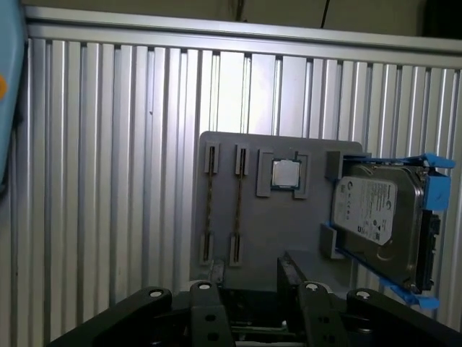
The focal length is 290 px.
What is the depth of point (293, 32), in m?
0.349
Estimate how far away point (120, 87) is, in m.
0.345
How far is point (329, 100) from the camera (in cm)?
36.2
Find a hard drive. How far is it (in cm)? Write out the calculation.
Position in the image: (388, 233)
Opposite edges: (380, 275), (391, 165)
Size in the image = sqrt((391 - 380)**2 + (275 - 165)**2) = 111 px
True size ~ 10.1 cm
Distance = focal length * true size / size in the image = 290 * 10.1 / 111 = 26.4 cm
